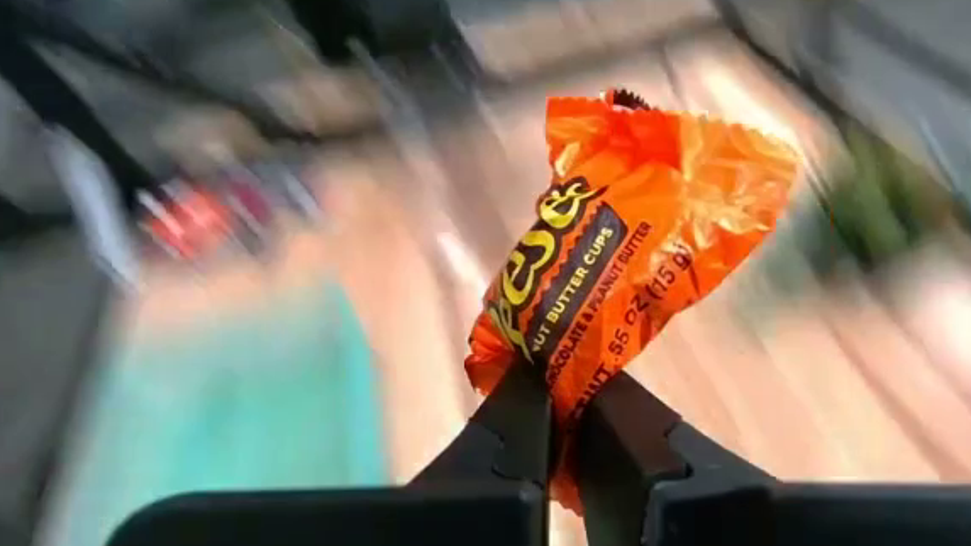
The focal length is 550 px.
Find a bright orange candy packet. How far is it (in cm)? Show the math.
Position in the image: (661, 204)
Endpoints: (553, 495), (680, 113)
Size in pixels = √((680 − 553)² + (495 − 113)²) = 403 px
Actual size ≈ 6.8 cm
Distance = focal length × actual size / size in pixels = 550 × 6.8 / 403 = 9.3 cm
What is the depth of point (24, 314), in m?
0.55
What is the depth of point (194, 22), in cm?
93.3
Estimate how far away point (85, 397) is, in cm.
46.6
